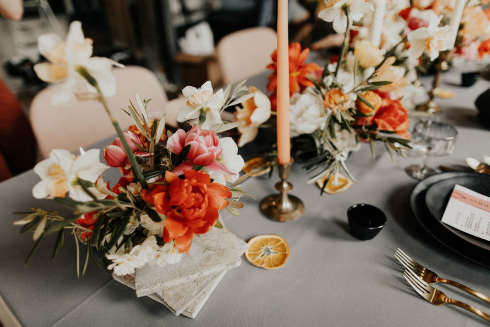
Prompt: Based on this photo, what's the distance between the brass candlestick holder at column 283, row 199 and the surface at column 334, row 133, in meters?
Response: ~0.146m

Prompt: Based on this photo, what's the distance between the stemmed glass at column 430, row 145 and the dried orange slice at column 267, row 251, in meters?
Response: ~0.374m

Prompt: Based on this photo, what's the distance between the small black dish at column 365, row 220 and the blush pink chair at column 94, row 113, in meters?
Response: ~0.749m

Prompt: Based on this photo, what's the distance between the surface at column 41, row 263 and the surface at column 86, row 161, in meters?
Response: ~0.275m

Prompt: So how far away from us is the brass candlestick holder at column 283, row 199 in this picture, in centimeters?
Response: ~62.9cm

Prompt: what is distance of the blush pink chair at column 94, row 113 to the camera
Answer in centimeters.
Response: ~95.8cm

